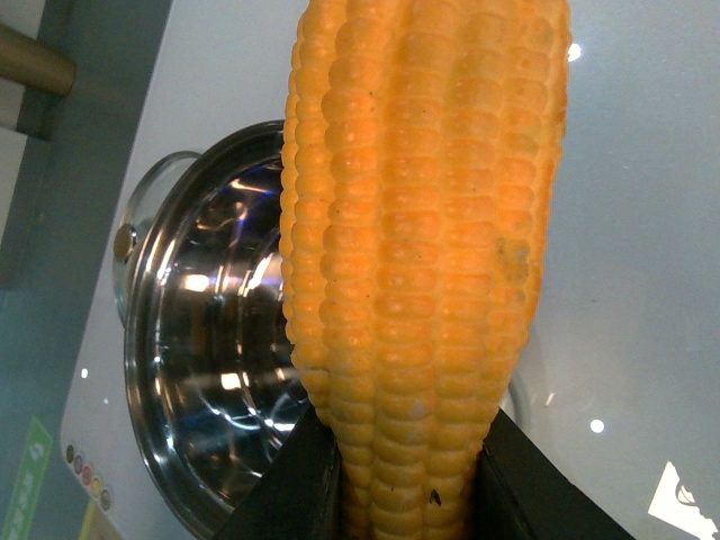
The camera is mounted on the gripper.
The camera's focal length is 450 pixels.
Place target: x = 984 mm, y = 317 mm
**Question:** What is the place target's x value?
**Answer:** The place target's x value is 984 mm.

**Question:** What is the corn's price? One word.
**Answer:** Unknown

**Question:** distance camera the pot @ (x=192, y=338)
Give it in millimeters.
**Answer:** 317 mm

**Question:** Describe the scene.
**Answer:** A yellow-orange ear of corn is held up close to the camera by dark gripper fingers at the bottom edge. Behind it, a shiny metal vessel with a looped handle sits on a pale, glossy surface. Small bright reflections dot the surface, and a darker area is visible on the left.

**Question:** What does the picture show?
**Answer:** An ear of corn held in a dark gripper above a pale surface with a shiny metal vessel on it.

